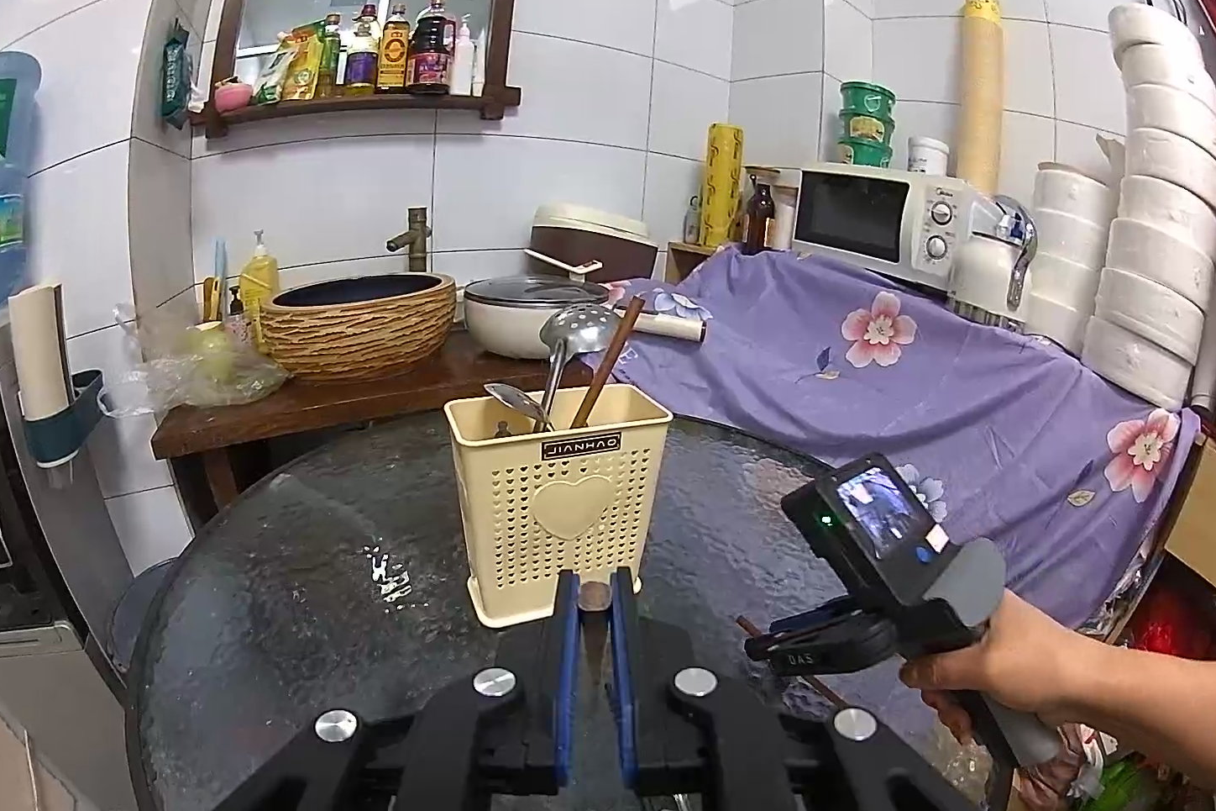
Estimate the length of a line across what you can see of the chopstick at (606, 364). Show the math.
Physical size ≈ 9.2 cm
Edge pixels: (575, 428), (640, 297)
Size in the image = √((640 − 575)² + (428 − 297)²) = 146 px
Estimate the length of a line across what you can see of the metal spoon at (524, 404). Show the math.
Physical size ≈ 4.4 cm
Edge pixels: (487, 383), (546, 416)
Size in the image = √((546 − 487)² + (416 − 383)²) = 68 px
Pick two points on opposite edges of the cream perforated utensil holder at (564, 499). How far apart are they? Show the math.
Physical size ≈ 13.6 cm
Edge pixels: (462, 515), (654, 490)
Size in the image = √((654 − 462)² + (515 − 490)²) = 194 px
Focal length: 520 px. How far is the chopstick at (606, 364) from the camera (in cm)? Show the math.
Distance from the camera = focal length × physical size / size in the image = 520 × 9.2 / 146 = 32.8 cm
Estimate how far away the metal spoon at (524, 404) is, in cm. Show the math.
Distance from the camera = focal length × physical size / size in the image = 520 × 4.4 / 68 = 33.6 cm
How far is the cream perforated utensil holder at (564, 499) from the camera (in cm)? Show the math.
Distance from the camera = focal length × physical size / size in the image = 520 × 13.6 / 194 = 36.5 cm
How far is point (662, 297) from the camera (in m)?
1.00
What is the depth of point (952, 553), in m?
0.22
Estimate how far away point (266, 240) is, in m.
0.92
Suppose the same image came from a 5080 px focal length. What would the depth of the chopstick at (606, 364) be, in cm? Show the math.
Distance from the camera = focal length × physical size / size in the image = 5080 × 9.2 / 146 = 320.1 cm
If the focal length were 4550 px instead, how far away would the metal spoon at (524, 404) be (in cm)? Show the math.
Distance from the camera = focal length × physical size / size in the image = 4550 × 4.4 / 68 = 294.4 cm
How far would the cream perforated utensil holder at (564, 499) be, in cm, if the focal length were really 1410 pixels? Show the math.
Distance from the camera = focal length × physical size / size in the image = 1410 × 13.6 / 194 = 98.8 cm
